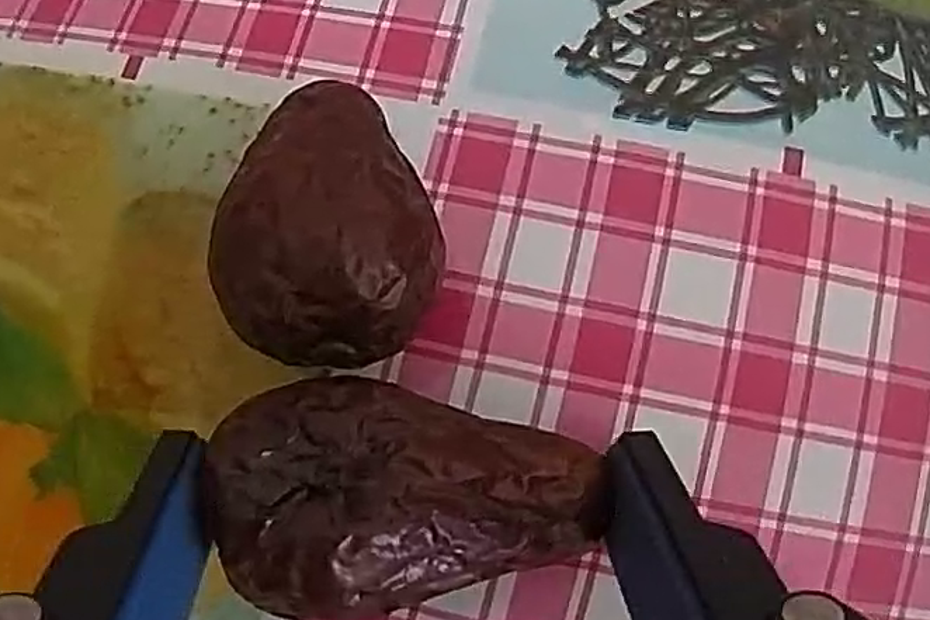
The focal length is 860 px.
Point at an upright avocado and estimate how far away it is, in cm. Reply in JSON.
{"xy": [329, 227], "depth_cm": 11.8}
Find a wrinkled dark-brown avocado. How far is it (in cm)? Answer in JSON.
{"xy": [406, 508], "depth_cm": 10.5}
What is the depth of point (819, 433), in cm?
12.3
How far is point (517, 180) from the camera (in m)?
0.14
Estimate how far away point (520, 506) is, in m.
0.11
